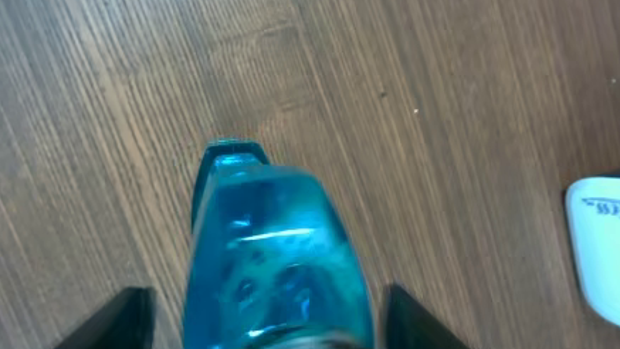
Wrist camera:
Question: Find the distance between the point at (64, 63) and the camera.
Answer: 18.5 centimetres.

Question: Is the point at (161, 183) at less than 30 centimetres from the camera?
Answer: Yes.

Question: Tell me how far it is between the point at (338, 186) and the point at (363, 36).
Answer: 7.6 centimetres.

